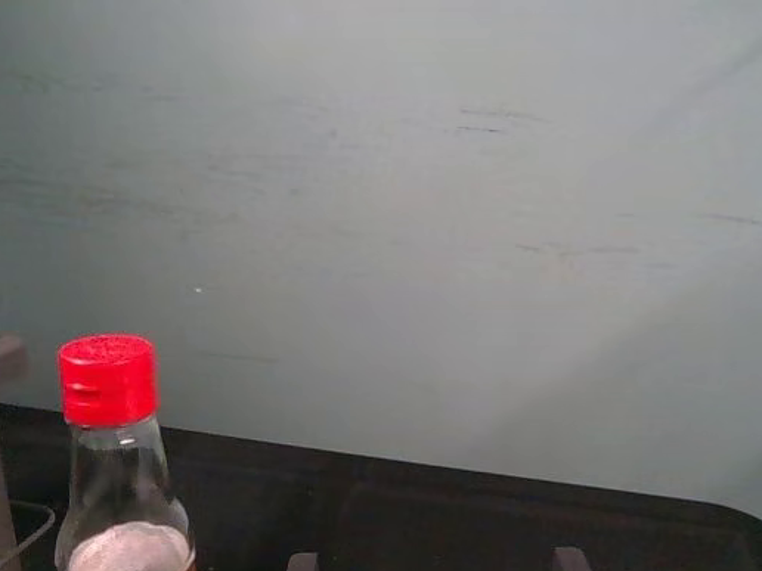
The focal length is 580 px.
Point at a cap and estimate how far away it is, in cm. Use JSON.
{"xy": [107, 369], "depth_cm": 18.6}
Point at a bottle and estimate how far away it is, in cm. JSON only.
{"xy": [126, 539], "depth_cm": 20.4}
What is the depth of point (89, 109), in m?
0.739
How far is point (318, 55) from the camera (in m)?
0.680
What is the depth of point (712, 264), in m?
0.704
